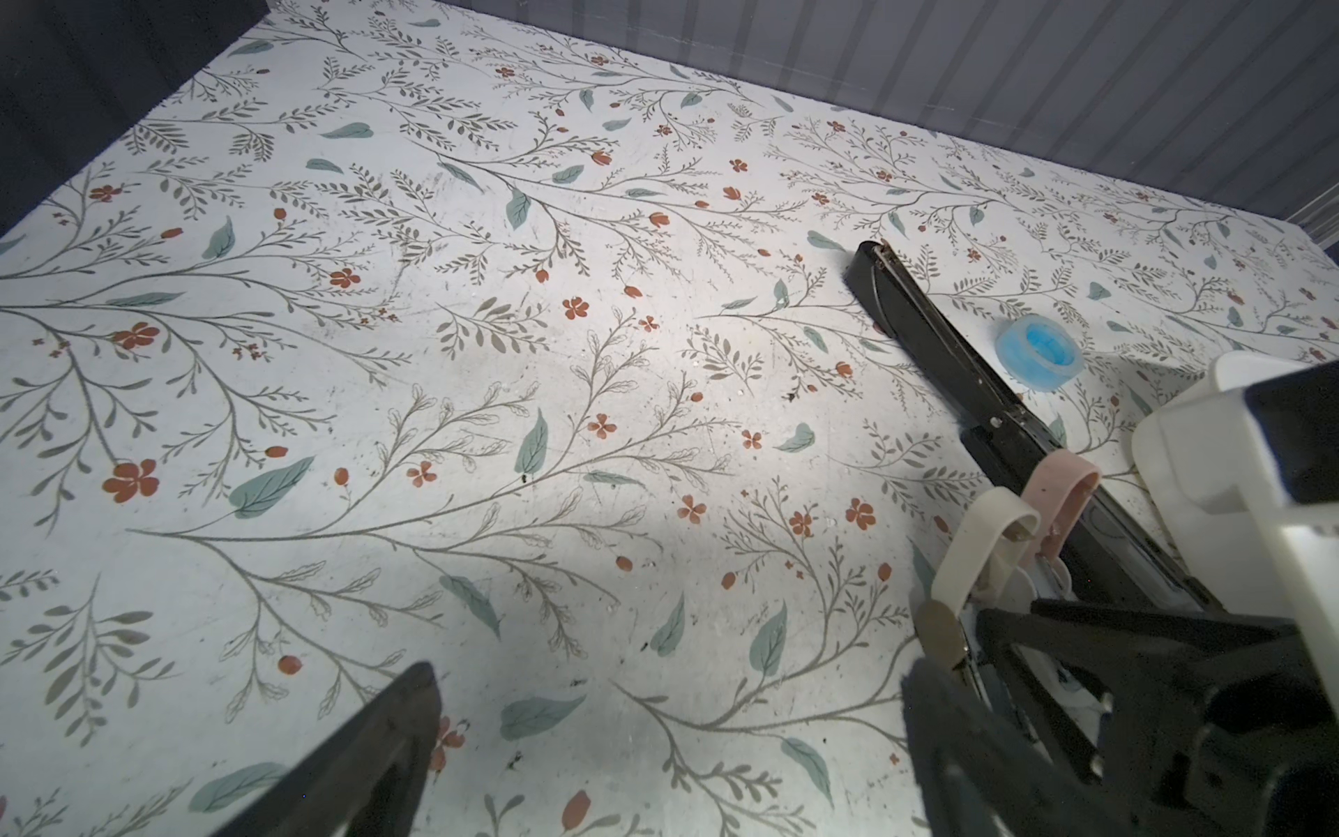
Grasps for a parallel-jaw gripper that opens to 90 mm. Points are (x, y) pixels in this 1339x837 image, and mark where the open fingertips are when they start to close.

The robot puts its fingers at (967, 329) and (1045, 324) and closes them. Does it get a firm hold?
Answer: No

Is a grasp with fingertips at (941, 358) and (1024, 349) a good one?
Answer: No

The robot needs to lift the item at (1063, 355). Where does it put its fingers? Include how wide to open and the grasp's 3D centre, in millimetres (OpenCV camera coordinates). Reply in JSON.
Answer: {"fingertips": [[992, 322], [1075, 398]], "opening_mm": 72, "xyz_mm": [261, -41, 339]}

